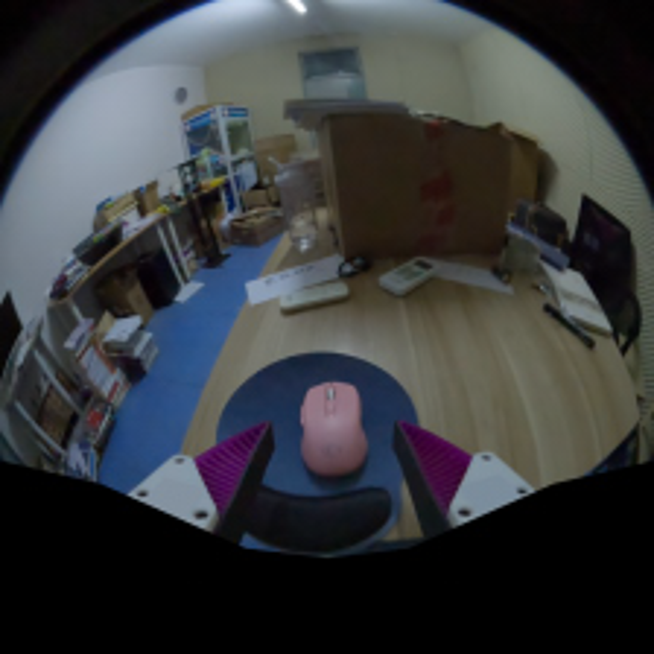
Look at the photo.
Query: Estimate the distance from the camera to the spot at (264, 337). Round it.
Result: 39 centimeters
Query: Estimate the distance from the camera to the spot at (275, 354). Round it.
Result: 36 centimeters
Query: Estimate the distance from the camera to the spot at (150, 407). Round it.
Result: 111 centimeters
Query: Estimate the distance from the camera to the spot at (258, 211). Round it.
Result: 265 centimeters
